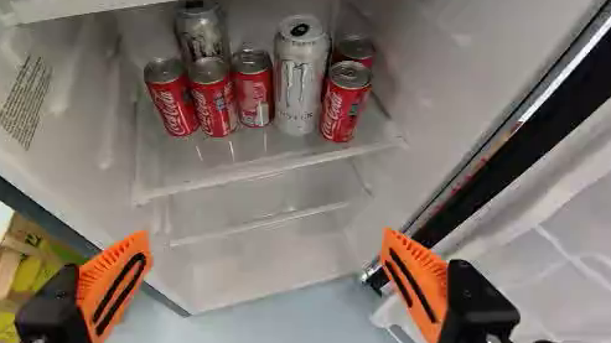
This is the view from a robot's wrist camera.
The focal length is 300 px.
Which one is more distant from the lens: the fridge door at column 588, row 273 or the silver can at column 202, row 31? silver can
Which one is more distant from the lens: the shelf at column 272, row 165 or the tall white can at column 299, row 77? shelf
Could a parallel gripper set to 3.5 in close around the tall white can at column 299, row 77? yes
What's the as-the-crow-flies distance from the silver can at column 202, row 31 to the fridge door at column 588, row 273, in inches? 17.7
